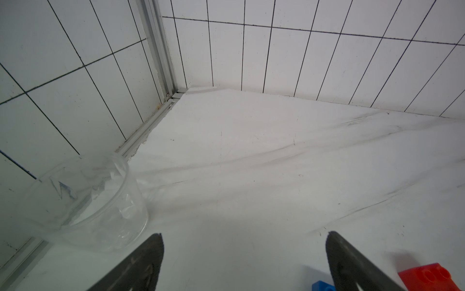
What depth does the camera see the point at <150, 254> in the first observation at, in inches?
3.1
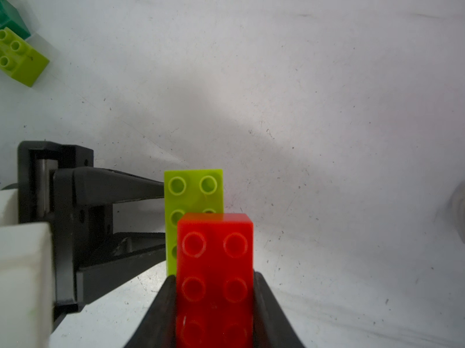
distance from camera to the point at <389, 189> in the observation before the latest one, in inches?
8.8
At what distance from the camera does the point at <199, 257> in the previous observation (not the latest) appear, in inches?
6.4
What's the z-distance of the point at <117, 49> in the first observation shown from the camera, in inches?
11.4
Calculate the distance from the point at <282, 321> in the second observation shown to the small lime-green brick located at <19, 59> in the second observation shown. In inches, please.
10.5
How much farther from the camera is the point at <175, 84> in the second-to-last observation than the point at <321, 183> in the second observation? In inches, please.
9.7
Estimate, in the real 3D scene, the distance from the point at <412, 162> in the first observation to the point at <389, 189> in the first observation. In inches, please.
3.4
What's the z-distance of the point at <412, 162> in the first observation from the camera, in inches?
10.3
